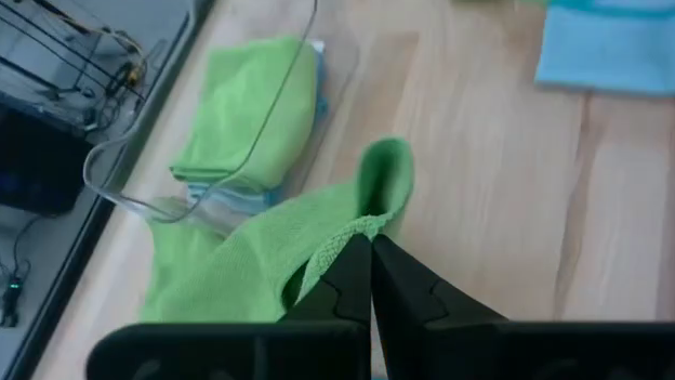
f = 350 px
[request] How far away does the surface at <37, 231> sit from the point where this was shot (cm)?
[reply] Somewhere near 221.9 cm.
[request] I want to know how far the surface at <392, 328> is from the camera. Measure in cm.
[reply] Close to 7.8 cm.
[request] Which one is more distant from the lens: the surface at <88, 218> or the surface at <83, 63>?
[reply] The farther one is the surface at <83, 63>.
